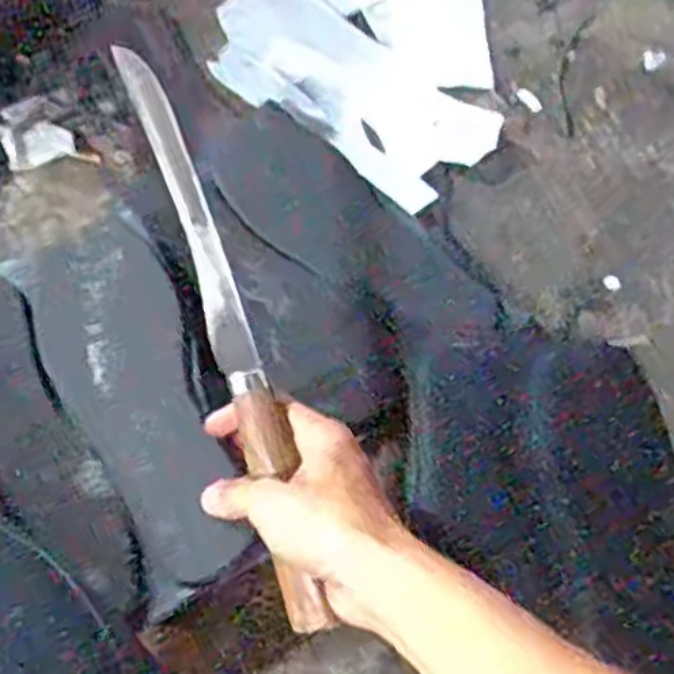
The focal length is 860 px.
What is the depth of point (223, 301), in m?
0.462
